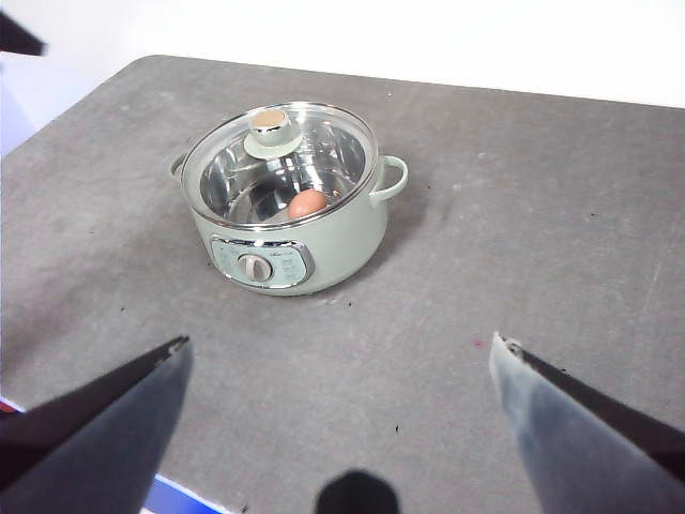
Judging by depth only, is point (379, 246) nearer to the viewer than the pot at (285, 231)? No.
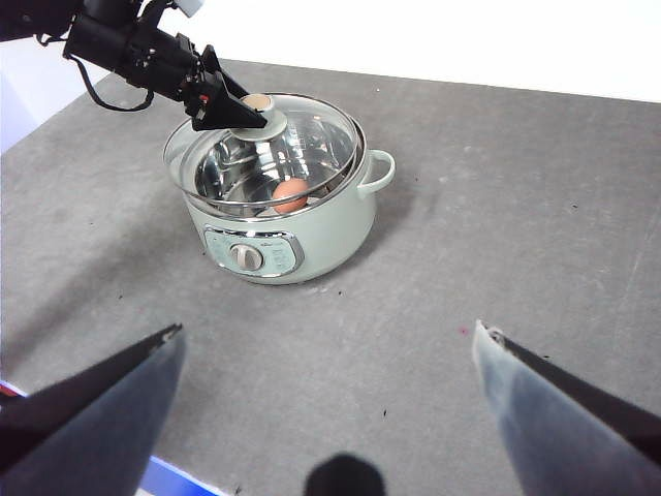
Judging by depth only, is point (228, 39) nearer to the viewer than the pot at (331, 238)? No.
